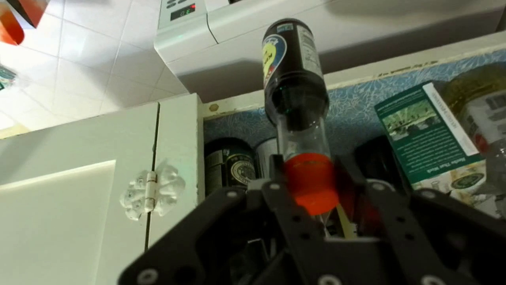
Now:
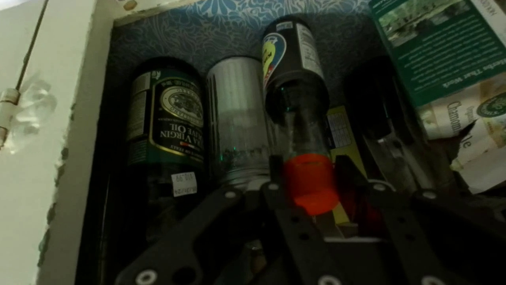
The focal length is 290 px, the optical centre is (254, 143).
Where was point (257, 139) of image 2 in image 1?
hidden
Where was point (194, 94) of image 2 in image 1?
[251, 165]
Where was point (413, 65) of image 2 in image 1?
[407, 155]
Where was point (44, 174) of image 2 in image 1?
hidden
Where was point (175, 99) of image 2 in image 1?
[241, 171]
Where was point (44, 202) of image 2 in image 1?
hidden
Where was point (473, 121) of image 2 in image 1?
[449, 191]
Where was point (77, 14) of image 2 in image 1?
[185, 118]
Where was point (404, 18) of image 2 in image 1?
[399, 121]
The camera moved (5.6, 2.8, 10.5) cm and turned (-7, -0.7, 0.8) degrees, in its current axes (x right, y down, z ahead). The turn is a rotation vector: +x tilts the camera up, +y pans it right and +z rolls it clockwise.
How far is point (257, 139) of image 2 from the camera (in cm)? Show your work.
Same point in image 1: hidden, so can't triangulate
Depth ≈ 25.4 cm
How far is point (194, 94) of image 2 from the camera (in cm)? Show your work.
Same point in image 1: (251, 165)
Lens distortion: small
With the camera's turn undone = (251, 165) rotated by (7, 0.7, -0.8) degrees = (255, 130)
Disparity in x = 255 - 194 = 61 px
Pixels from centre = 255 - 254 = 1 px
Depth = (focal length × move right - pixels from centre × move ahead) / disparity = (290 × 5.6 - 1 × 10.5) / 61 = (1624 - 10.5) / 61 = 1613.5 / 61 = 26.5 cm
